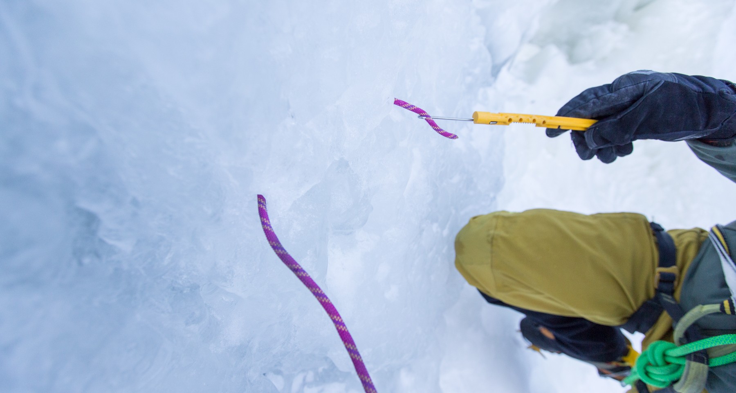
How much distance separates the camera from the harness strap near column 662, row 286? Estimated at 67.1cm.
